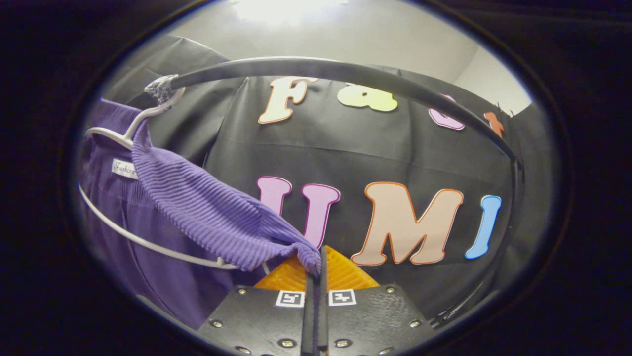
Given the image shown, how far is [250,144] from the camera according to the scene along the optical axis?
0.593 metres

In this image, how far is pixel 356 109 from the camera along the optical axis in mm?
517

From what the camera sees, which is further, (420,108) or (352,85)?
(352,85)

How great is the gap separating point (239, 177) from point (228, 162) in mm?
101

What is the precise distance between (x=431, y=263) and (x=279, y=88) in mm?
1050

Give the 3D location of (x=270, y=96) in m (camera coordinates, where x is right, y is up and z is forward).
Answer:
(-0.229, 0.479, 0.644)

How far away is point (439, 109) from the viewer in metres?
0.077

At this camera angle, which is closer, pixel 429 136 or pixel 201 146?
pixel 429 136

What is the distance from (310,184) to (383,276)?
16.21 inches

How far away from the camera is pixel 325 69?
0.240 ft

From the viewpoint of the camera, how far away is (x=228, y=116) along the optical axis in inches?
25.38

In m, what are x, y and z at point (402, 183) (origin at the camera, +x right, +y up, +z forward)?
(0.247, -0.006, 0.410)

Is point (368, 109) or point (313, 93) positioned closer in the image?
point (368, 109)

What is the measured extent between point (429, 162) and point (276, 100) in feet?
2.273

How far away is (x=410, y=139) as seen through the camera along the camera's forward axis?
43.9 centimetres

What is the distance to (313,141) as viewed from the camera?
518 millimetres

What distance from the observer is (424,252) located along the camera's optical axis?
0.353 m
